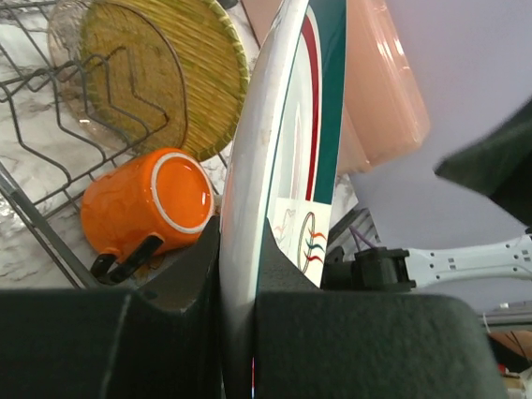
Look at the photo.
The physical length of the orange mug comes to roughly 11.5 centimetres.
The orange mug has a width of 8.0 centimetres.
